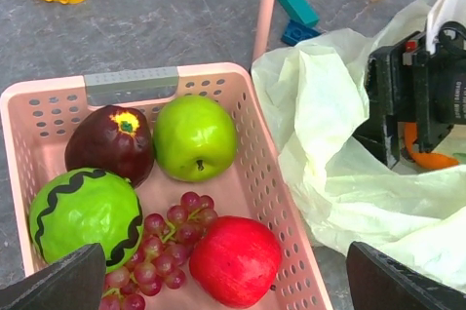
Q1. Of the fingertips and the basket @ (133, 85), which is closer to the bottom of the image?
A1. the fingertips

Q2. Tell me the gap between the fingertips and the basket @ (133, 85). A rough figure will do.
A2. 25 centimetres

